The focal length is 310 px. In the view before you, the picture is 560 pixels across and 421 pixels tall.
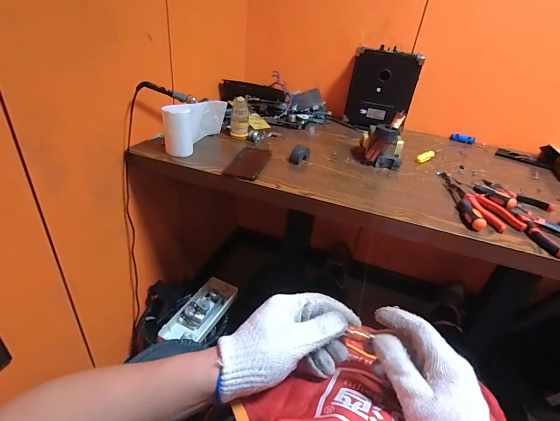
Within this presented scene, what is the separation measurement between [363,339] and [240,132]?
652mm

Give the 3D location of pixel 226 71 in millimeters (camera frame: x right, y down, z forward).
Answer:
(-177, -457, 1024)

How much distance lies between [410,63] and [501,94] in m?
0.353

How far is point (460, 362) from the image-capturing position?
0.981 ft

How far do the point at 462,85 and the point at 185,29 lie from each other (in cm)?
89.0

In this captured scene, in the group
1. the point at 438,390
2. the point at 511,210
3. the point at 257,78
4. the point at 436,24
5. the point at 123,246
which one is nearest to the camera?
the point at 438,390

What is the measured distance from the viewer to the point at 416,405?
0.277m

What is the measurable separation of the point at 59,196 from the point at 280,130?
596 mm

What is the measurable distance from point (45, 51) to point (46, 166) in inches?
7.53

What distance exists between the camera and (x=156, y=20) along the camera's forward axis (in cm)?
67.4

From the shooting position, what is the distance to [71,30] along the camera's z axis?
0.499 meters

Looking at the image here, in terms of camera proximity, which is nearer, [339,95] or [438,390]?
[438,390]

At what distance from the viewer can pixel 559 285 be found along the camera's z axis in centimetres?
90.1

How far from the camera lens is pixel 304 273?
1.208m

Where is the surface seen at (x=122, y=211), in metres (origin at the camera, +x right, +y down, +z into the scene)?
(-0.387, 0.002, 0.766)

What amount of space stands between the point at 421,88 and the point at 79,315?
1.221 metres

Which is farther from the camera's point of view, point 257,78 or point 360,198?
point 257,78

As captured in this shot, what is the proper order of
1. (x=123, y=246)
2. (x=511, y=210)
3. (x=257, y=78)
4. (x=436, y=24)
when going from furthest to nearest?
(x=257, y=78), (x=436, y=24), (x=123, y=246), (x=511, y=210)

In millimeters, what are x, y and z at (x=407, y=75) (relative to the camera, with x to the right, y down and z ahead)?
(389, -410, 948)

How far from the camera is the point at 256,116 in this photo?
0.989 meters

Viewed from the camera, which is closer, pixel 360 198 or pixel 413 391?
pixel 413 391

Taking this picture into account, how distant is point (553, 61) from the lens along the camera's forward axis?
0.921 m

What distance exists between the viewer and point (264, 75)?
1.144 metres
